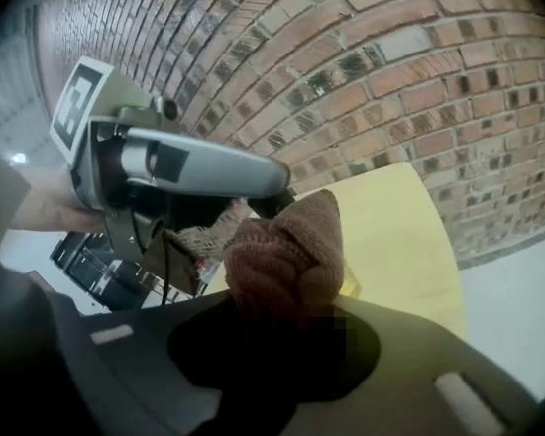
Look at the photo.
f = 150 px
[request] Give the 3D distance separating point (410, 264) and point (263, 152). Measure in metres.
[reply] 0.457 m
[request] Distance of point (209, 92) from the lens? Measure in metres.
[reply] 0.340 m
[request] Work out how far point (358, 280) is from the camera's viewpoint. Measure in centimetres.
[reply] 20.8 cm
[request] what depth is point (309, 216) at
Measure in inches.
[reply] 3.2 in
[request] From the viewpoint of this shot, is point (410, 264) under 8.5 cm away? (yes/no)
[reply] no
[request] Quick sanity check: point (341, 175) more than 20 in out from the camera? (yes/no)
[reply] no
